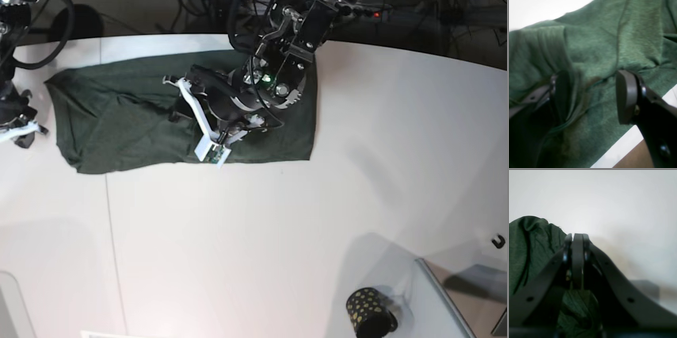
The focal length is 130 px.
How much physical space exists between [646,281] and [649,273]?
1.1 centimetres

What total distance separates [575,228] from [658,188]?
0.12 metres

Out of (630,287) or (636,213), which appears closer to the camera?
(630,287)

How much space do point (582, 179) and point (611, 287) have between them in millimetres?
182

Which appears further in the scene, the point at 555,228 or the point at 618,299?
the point at 555,228

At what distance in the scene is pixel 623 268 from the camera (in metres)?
0.18

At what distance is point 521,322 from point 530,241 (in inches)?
5.90

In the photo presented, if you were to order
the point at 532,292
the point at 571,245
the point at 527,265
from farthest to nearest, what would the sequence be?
the point at 527,265 → the point at 571,245 → the point at 532,292

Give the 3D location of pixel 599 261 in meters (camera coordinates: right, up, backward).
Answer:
(0.004, -0.005, -0.088)

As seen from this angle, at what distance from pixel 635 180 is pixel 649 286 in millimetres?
147

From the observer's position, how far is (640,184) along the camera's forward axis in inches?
7.27

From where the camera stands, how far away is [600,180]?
190mm

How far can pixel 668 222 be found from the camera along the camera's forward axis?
180 millimetres

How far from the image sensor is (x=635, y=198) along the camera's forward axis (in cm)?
18.5

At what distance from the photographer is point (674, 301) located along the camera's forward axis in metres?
0.18

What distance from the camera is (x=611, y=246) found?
18.5cm

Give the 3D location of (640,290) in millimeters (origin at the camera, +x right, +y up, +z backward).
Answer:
(63, -48, -179)

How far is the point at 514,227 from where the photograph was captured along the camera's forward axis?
167 mm

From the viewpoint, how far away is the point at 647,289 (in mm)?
178

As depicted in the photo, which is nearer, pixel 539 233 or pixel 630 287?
pixel 630 287

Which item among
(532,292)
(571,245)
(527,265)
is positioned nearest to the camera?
(532,292)

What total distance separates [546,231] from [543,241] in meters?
0.01

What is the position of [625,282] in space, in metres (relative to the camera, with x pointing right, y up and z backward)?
(0.017, -0.015, -0.071)
